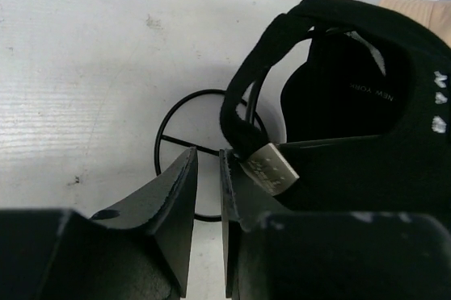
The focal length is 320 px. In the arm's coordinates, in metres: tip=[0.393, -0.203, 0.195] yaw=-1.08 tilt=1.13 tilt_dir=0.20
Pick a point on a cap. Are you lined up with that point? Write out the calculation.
Cap: at (385, 145)
Where the gripper would land if lowered vertically: (121, 161)
Offset right in the picture: about 0.061 m
Offset up in the picture: about 0.004 m
Picture right, in the arm's axes = (cos(yaw), sin(yaw)) = (cos(-1.08), sin(-1.08)) = (0.471, -0.882)
Picture up, in the arm's axes = (-sin(yaw), cos(yaw)) = (0.882, 0.471)
Move = offset right * picture right + offset up * picture up = 0.061 * (0.471, -0.882) + 0.004 * (0.882, 0.471) = (0.032, -0.052) m
New position = tip + move = (0.393, -0.203) + (0.032, -0.052) = (0.425, -0.255) m
Length of the move = sqrt(0.032^2 + (-0.052)^2) = 0.061 m
Lined up (within 0.02 m)? 0.061 >= 0.02, so no
